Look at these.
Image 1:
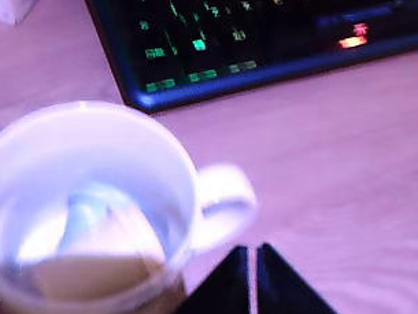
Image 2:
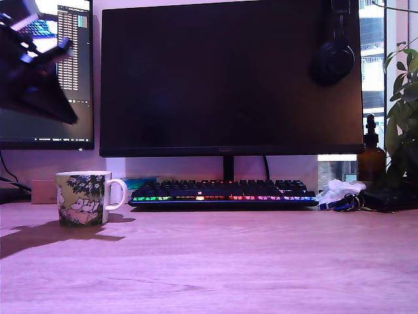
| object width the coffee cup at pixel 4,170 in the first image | 8.2 cm |
